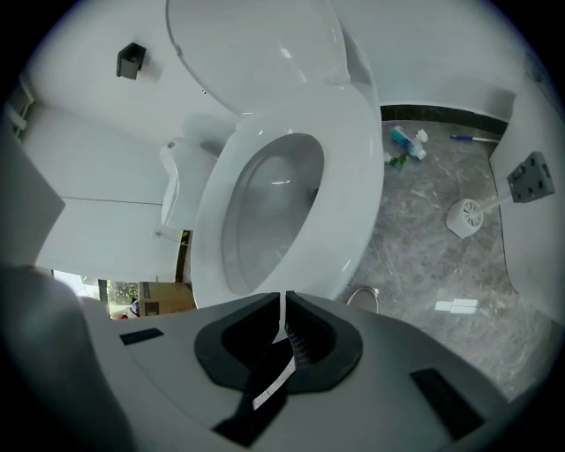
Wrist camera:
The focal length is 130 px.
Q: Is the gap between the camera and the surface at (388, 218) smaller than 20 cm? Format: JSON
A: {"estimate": false}
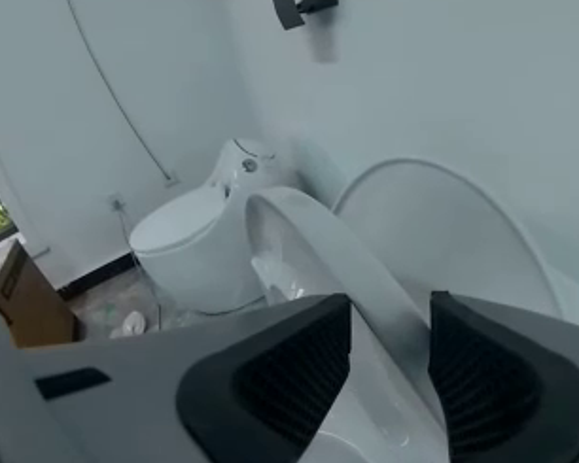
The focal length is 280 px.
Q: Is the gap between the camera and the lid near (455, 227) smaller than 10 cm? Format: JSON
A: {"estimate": false}
